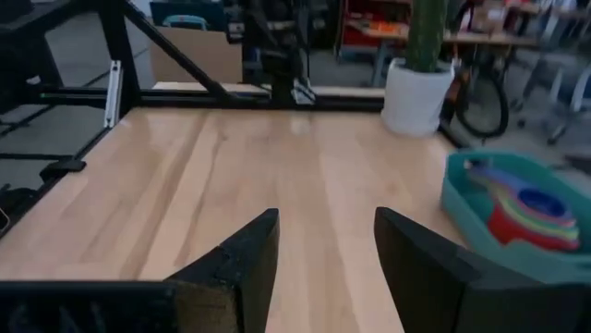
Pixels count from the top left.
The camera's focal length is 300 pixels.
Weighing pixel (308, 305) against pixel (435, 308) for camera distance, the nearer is pixel (435, 308).
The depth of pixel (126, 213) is 40.7 centimetres.
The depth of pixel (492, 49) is 265.6 centimetres.
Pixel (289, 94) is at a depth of 71.4 centimetres.
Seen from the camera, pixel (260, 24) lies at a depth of 49.4 centimetres.
